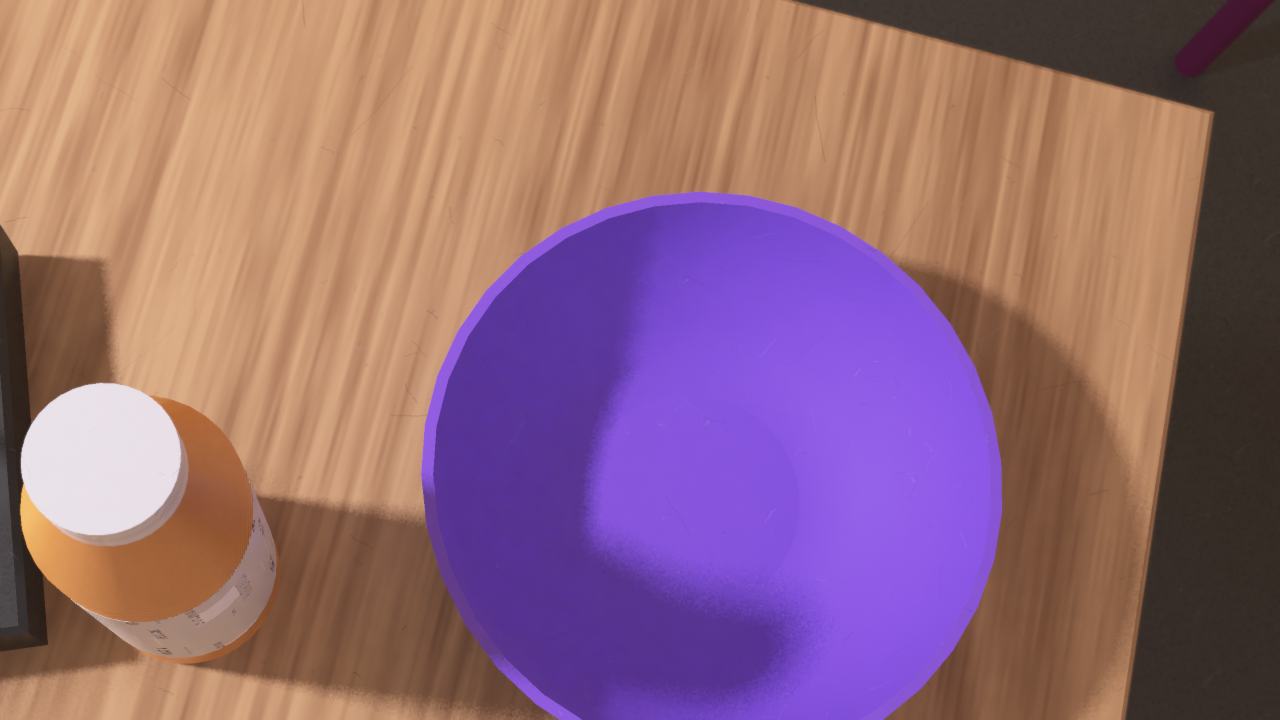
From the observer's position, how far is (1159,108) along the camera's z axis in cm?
57.0

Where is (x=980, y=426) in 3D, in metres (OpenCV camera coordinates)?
(0.090, 0.018, 0.486)

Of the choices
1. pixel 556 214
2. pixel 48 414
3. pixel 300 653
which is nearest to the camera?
pixel 48 414

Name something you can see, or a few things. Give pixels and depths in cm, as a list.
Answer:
- bottle (148, 522): 35.4 cm

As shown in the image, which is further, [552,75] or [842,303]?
[552,75]

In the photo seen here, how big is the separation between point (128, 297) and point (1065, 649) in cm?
28.3

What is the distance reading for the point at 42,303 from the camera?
0.511m

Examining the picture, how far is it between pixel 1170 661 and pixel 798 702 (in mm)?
1073

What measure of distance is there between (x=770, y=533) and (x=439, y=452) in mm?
102

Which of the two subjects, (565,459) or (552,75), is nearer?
(565,459)

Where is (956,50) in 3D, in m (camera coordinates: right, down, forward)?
(0.098, -0.096, 0.566)

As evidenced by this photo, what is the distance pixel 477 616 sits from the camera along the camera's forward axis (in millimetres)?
458

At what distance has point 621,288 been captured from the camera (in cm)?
51.0

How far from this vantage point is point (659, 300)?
516 millimetres

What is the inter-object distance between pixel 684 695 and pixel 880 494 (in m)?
0.080

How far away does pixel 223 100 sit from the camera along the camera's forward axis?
0.533 m

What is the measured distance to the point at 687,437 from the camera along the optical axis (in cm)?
51.9

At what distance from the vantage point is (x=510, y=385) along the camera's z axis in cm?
50.0
